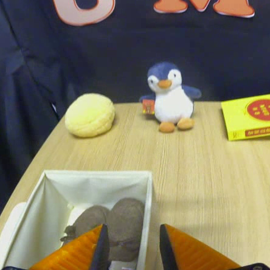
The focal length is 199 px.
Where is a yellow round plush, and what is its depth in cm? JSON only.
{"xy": [90, 114], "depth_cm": 57.0}
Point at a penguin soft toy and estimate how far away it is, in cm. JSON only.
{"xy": [169, 97], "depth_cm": 55.4}
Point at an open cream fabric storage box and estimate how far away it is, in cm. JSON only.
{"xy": [41, 213], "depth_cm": 29.4}
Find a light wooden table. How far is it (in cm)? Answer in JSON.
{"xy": [254, 195], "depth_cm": 38.3}
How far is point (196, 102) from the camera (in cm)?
70.9
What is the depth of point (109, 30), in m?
0.65
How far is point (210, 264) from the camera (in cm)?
8.1
